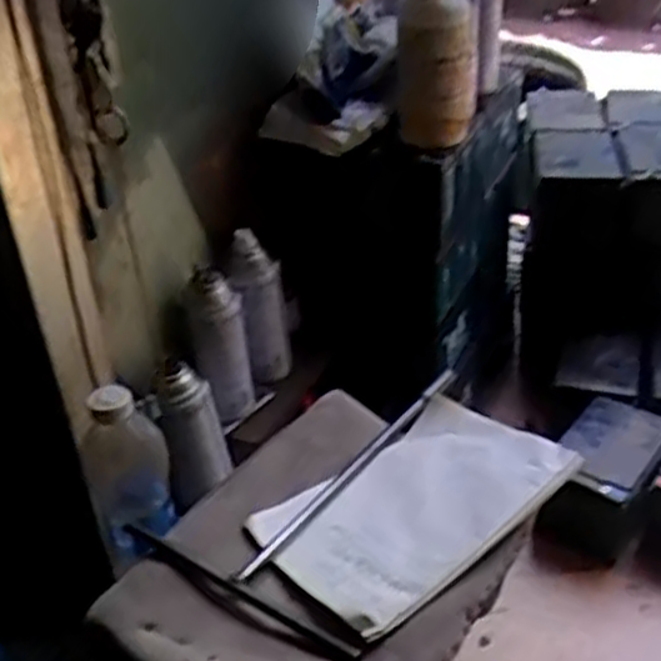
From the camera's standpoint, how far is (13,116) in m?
0.634

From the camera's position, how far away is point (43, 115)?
65.8cm

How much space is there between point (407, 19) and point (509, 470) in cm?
45.7

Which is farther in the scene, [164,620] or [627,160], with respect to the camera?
[627,160]

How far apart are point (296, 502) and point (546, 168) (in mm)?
595

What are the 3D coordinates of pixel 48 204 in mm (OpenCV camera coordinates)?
(-206, -92, 677)

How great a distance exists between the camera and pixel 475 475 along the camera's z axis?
26.40 inches

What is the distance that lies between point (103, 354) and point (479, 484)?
33.3cm

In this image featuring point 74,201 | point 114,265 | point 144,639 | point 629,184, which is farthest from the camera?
point 629,184

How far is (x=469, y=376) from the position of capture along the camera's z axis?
117.4 centimetres

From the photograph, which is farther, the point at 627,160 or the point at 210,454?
the point at 627,160

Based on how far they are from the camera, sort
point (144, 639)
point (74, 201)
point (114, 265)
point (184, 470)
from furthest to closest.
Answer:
point (184, 470) > point (114, 265) > point (74, 201) > point (144, 639)

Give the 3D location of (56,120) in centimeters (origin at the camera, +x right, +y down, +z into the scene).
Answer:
(-19.7, -15.1, 66.8)

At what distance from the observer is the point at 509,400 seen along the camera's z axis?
48.26 inches

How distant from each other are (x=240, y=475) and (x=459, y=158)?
17.21 inches

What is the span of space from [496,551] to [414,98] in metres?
0.466

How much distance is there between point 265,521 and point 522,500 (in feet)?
0.607

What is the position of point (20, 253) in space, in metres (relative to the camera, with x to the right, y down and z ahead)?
(-0.223, -0.056, 0.666)

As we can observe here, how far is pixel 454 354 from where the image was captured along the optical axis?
1.074 meters

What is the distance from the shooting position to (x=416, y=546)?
24.75 inches

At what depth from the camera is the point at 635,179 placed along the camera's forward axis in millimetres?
1065

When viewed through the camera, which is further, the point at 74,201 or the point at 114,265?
the point at 114,265

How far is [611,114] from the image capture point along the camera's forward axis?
4.132 feet
